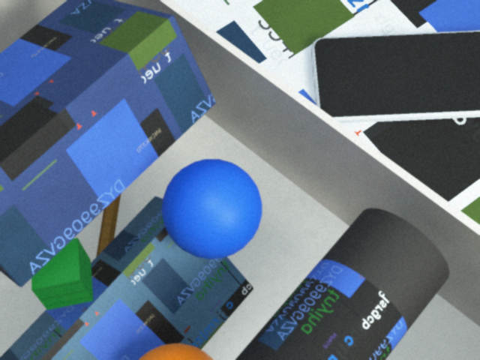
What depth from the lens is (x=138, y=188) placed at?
1.815 feet

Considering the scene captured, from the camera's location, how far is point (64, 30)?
0.46 m

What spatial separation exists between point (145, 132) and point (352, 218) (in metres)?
0.17

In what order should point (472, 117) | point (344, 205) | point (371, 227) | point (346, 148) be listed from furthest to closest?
point (472, 117) > point (344, 205) > point (346, 148) > point (371, 227)

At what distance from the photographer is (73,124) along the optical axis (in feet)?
1.32

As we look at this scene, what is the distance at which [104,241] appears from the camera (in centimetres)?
52.8

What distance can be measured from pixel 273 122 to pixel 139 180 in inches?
4.63

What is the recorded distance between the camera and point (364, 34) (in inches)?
23.79

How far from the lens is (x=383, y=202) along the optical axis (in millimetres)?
470

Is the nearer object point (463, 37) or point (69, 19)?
point (69, 19)

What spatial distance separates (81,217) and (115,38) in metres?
0.10

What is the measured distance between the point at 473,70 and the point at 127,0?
26.3cm

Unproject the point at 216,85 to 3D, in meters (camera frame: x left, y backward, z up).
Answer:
(0.016, -0.515, 0.063)

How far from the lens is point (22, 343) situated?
0.45 m

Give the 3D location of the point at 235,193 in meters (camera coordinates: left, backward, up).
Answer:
(0.002, -0.414, -0.007)

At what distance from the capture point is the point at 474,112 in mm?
569

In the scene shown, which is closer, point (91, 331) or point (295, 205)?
point (91, 331)
